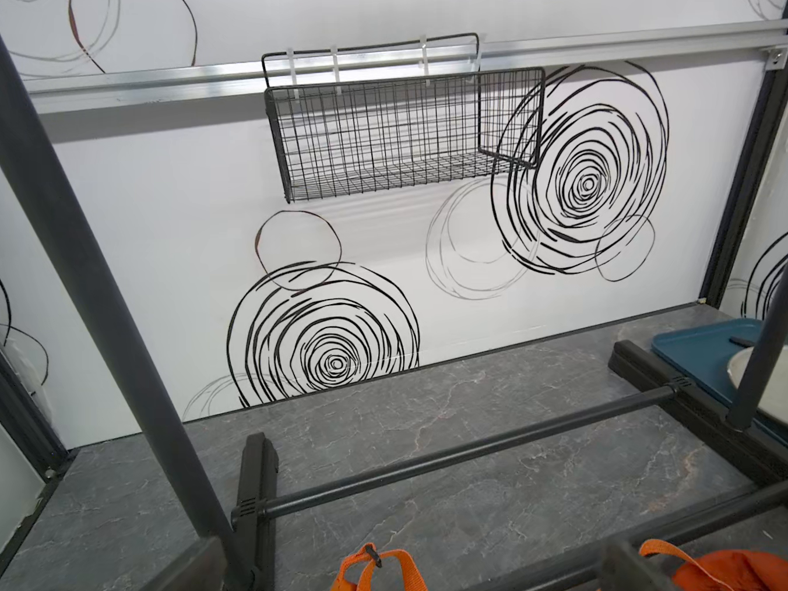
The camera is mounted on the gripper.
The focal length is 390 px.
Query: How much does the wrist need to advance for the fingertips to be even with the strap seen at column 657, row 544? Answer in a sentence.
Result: Projected onto the approach axis, the distance from the fingertips to the strap seen at column 657, row 544 comes to 0.15 metres.
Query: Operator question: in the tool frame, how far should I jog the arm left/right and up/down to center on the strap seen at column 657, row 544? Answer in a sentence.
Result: The in-plane displacement from the gripper axis to the strap seen at column 657, row 544 amounts to 0.21 metres to the right and 0.21 metres down.
